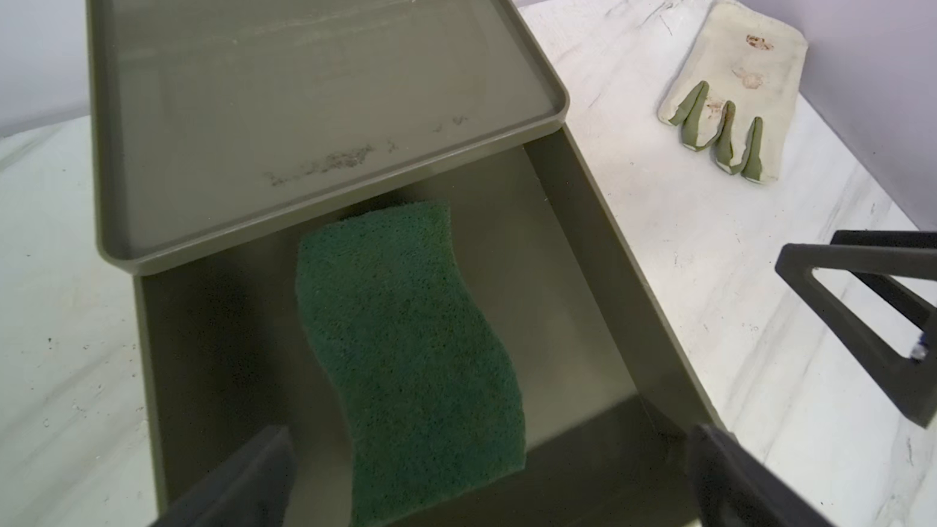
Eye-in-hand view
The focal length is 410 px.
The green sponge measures 70 mm across.
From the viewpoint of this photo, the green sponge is 166 mm away.
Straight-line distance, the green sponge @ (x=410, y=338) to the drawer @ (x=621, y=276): 99 mm.
